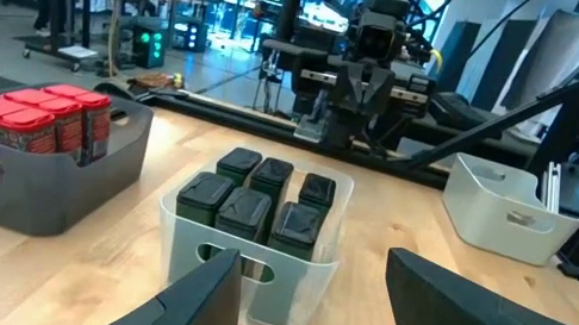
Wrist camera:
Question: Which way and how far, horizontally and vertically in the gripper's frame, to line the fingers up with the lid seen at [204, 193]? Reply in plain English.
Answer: Move 6.4 cm to the left and 3.7 cm down.

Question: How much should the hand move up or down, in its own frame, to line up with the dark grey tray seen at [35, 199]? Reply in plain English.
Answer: It's 4.9 cm down in the gripper's frame.

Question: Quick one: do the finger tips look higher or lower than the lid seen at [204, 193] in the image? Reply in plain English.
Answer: The finger tips are lower in the image.

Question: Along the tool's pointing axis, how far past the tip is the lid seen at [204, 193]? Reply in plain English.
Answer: Close to 18.3 cm.

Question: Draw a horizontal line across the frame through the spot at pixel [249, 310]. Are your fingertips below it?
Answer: No.

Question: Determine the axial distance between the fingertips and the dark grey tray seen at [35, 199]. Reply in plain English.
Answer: Approx. 20.2 cm.

